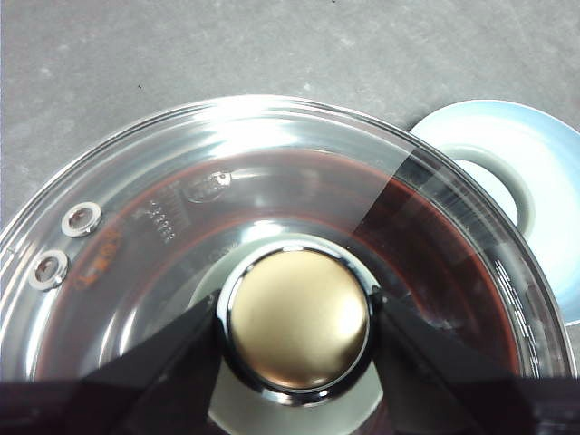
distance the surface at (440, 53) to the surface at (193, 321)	42.2 centimetres
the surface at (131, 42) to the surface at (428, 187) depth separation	22.1 centimetres
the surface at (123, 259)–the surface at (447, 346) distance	14.9 centimetres
